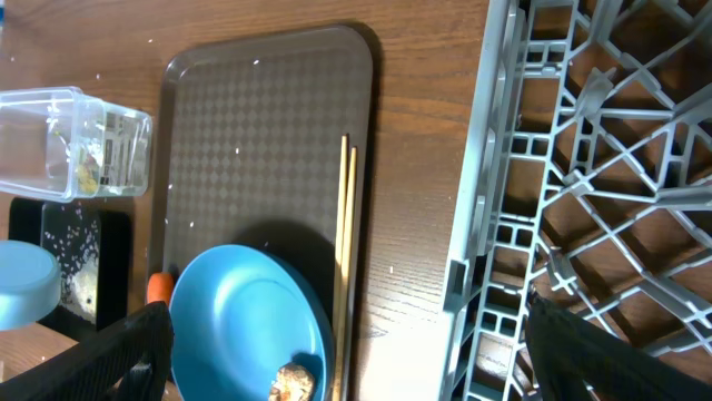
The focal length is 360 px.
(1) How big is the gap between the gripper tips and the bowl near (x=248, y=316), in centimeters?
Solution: 33
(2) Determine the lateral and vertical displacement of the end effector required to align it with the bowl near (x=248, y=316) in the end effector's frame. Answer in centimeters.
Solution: left: 12, then down: 21
